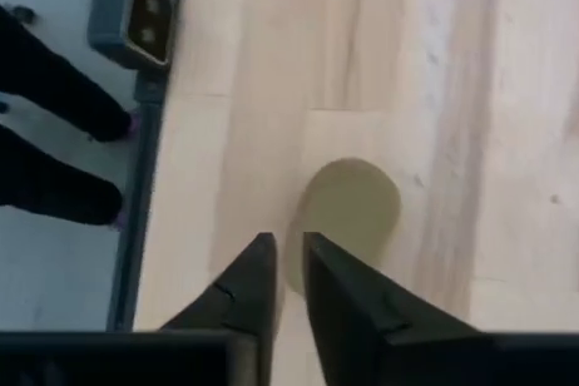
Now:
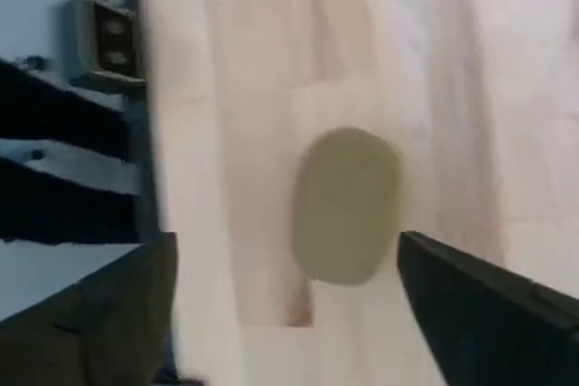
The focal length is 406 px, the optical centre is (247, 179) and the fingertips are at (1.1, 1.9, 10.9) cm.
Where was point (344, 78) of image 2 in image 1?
[361, 113]
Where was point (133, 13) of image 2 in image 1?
out of view
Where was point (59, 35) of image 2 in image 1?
out of view
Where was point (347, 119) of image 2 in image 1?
[358, 152]
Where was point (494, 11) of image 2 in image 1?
[507, 91]
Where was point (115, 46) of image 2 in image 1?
[150, 25]
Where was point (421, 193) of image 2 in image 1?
[407, 237]
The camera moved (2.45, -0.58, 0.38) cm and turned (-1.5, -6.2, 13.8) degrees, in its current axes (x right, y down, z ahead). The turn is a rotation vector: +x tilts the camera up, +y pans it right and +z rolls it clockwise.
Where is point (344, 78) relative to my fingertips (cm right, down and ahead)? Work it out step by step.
In image 1: (361, 113)
Lens distortion: small
With the camera's turn undone = (361, 113) rotated by (1.5, 6.2, -13.8) degrees = (389, 68)
Parallax in x = 389 − 344 = 45 px
Pixels from centre = 389 − 247 = 142 px
Depth = (focal length × move right − pixels from centre × move ahead) ÷ parallax = (406 × 2.45 − 142 × 0.38) ÷ 45 = (994.7 − 53.96) ÷ 45 = 940.74 ÷ 45 = 20.9 cm
Right of the camera = (x − centre x) × depth ÷ focal length = (344 − 247) × 20.9 ÷ 406 = 5.0 cm
Down from the camera = (y − centre y) × depth ÷ focal length = (78 − 179) × 20.9 ÷ 406 = -5.2 cm
Offset = (right, down, depth) − fingertips = (5.0, -5.2, 20.9) − (1.1, 1.9, 10.9) = (3.9, -7.1, 10.0) cm
Between the fingers? no
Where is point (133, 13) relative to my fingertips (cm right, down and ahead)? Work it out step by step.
In image 1: out of view, so can't triangulate
Estimated depth ≈ 25.4 cm
Right of the camera = (x − centre x) × depth ÷ focal length = (133 − 247) × 25.4 ÷ 406 = -7.1 cm
Down from the camera = (y − centre y) × depth ÷ focal length = (13 − 179) × 25.4 ÷ 406 = -10.4 cm
Offset = (right, down, depth) − fingertips = (-7.1, -10.4, 25.4) − (1.1, 1.9, 10.9) = (-8.2, -12.3, 14.5) cm
Between the fingers? no
